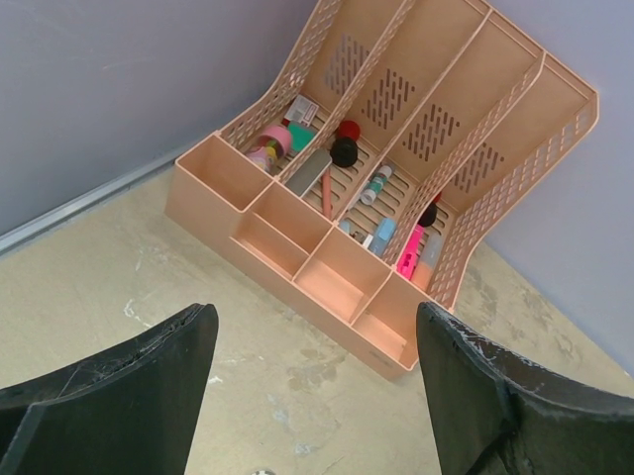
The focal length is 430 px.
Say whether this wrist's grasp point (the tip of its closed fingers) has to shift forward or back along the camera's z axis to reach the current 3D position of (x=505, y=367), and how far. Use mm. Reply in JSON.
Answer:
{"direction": "back", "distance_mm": 63}

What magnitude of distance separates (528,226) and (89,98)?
1.956 ft

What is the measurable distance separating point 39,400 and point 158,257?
40.6 centimetres

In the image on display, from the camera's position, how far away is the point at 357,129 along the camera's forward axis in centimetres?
66.0

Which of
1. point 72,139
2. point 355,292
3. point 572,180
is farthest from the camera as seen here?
point 572,180

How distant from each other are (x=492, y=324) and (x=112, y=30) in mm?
573

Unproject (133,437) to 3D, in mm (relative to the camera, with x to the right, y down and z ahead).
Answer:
(-38, 42, 89)

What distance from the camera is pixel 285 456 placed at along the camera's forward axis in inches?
15.78

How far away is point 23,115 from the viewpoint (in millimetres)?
359

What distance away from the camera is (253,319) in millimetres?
461

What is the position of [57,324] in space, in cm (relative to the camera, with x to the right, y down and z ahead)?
(-23.0, 7.7, 38.6)

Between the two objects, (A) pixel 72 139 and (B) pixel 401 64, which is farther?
(B) pixel 401 64

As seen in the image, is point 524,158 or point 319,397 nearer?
point 319,397

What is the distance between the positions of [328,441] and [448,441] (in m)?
0.353

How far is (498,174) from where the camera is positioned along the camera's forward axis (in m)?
0.603

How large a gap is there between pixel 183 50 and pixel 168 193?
156 mm

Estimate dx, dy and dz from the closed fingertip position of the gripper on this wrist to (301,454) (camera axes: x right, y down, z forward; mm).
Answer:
(-14, 183, 259)

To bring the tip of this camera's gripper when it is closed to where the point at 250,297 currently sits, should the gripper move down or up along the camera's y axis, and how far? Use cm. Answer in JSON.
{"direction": "down", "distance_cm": 4.0}

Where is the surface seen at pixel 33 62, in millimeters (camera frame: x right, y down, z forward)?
(-215, -133, 332)

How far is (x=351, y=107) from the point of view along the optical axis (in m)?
0.655

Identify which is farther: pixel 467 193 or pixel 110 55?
pixel 467 193

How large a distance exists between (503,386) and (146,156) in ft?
1.795

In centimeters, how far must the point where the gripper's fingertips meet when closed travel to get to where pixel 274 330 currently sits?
32.8

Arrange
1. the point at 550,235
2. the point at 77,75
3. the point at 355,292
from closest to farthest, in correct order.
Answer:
the point at 77,75 → the point at 355,292 → the point at 550,235

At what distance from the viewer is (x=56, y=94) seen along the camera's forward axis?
373mm

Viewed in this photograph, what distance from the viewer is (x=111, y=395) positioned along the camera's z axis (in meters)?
0.080

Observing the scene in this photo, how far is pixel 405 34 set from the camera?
0.549 m
